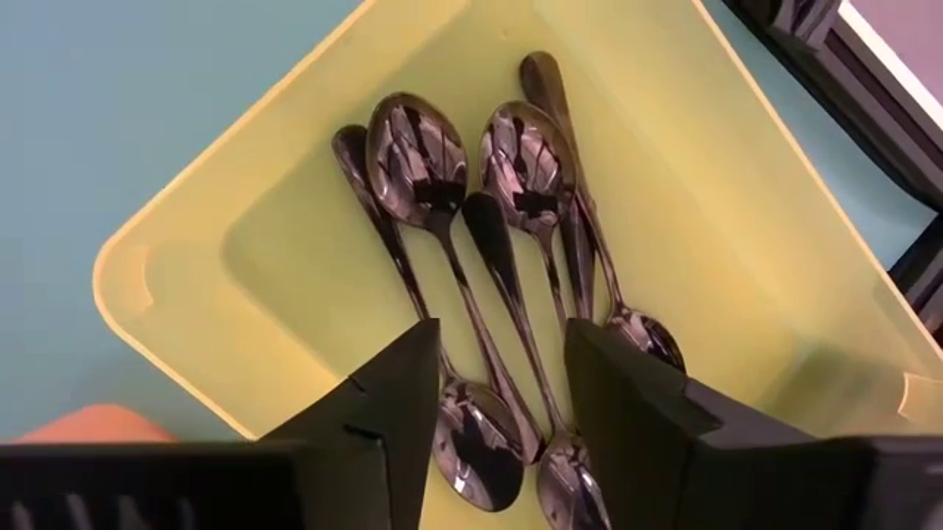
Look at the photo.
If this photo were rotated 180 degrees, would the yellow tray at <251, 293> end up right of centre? yes
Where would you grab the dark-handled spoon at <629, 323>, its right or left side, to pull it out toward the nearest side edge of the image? right
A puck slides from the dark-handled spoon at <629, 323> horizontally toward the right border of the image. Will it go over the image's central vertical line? no
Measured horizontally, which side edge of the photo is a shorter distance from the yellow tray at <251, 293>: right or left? left
